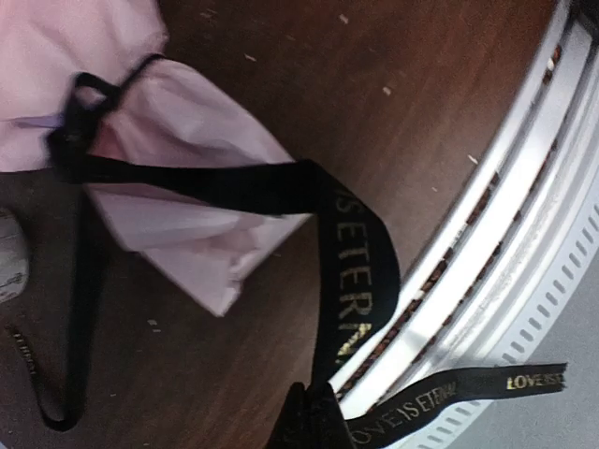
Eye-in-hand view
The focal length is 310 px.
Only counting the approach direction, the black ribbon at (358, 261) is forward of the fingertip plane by 27 mm.
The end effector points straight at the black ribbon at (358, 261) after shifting 16 mm right and 36 mm up.
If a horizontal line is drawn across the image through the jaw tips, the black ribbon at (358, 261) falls above it.
